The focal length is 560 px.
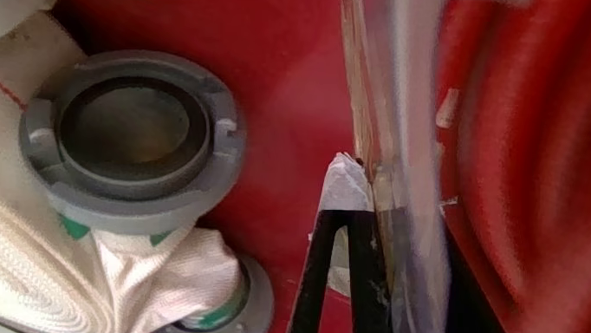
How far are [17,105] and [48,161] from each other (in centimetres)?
3.5

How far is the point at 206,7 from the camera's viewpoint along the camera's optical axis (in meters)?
0.28

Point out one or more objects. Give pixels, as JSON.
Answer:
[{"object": "inspection card", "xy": [388, 57]}]

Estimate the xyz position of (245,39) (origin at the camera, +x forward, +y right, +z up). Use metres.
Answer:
(0.292, -0.025, 0.065)

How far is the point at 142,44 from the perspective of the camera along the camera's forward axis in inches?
12.63

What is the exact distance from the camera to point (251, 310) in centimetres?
46.6

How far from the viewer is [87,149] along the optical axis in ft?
0.92

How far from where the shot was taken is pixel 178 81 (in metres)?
0.30

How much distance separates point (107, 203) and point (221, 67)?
3.76 inches

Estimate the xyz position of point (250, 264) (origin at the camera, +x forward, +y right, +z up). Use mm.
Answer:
(471, -37, -83)

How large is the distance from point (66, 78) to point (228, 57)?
82mm

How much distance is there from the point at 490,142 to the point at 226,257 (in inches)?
11.72

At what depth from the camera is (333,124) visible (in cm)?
32.1

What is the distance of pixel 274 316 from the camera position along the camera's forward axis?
0.49 meters

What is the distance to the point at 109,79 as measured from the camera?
290 millimetres
